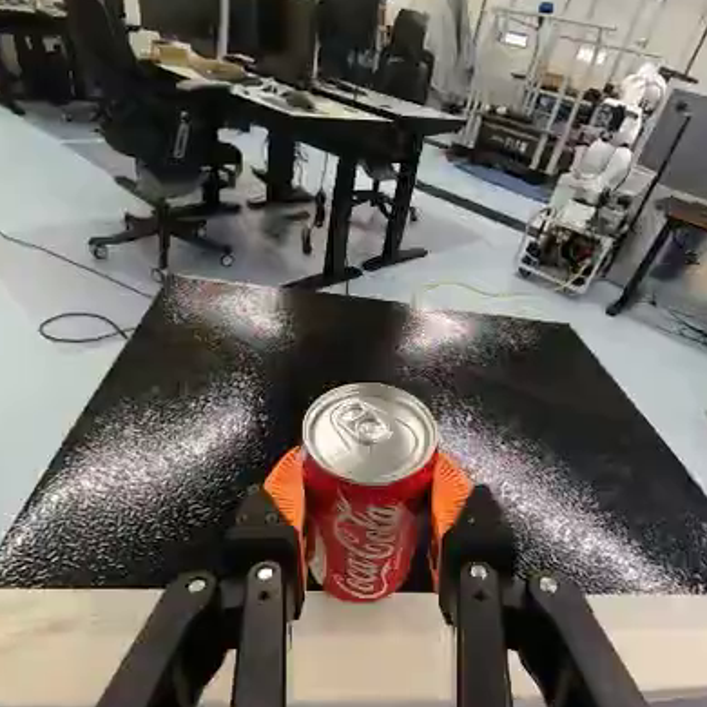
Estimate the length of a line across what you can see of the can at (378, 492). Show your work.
Physical size ≈ 3.8 cm
Endpoints: (305, 492), (425, 492)
Size in pixels = 425 - 305 = 120 px
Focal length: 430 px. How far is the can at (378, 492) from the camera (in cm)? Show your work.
Distance from the camera = focal length × physical size / size in pixels = 430 × 3.8 / 120 = 13.6 cm
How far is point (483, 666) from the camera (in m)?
0.10
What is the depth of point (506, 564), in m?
0.13
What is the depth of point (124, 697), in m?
0.09
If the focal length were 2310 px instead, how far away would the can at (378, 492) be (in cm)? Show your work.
Distance from the camera = focal length × physical size / size in pixels = 2310 × 3.8 / 120 = 73.2 cm
